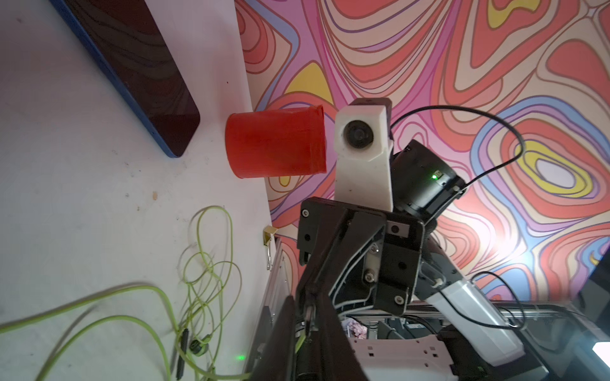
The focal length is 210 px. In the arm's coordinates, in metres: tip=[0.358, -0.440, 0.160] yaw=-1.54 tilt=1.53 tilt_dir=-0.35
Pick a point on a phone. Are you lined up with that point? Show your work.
Phone: pixel (139, 66)
Where the gripper would land if lowered vertically: (23, 316)
Offset right in the image ≈ -0.050 m (measured parallel to the ground, though from here the point appears right of the landing spot)
Offset up in the image ≈ 0.159 m
Image right, in the arm's axes = (cos(yaw), sin(yaw)) = (cos(-1.54), sin(-1.54)) = (0.031, -1.000)
Image up, in the arm's axes = (-sin(yaw), cos(yaw)) = (1.000, 0.031)
Move = offset right · image right + offset up · image up = -0.050 · (0.031, -1.000) + 0.159 · (1.000, 0.031) = (0.157, 0.055) m
Target = tip + move = (0.358, -0.440) + (0.157, 0.055) = (0.515, -0.385) m
Length of the move = √(0.157² + 0.055²) = 0.166 m
Lined up (within 0.02 m)? 0.166 ≥ 0.02, so no
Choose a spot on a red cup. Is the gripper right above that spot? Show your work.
Red cup: pixel (276, 142)
Where the gripper would land if lowered vertically: (23, 316)
Offset right in the image ≈ 0.090 m
Offset up in the image ≈ 0.236 m
Image right, in the arm's axes = (cos(yaw), sin(yaw)) = (cos(-1.54), sin(-1.54)) = (0.031, -1.000)
Image up, in the arm's axes = (-sin(yaw), cos(yaw)) = (1.000, 0.031)
Move = offset right · image right + offset up · image up = 0.090 · (0.031, -1.000) + 0.236 · (1.000, 0.031) = (0.239, -0.083) m
Target = tip + move = (0.358, -0.440) + (0.239, -0.083) = (0.597, -0.523) m
Length of the move = √(0.239² + (-0.083)²) = 0.253 m
Lined up (within 0.02 m)? 0.253 ≥ 0.02, so no
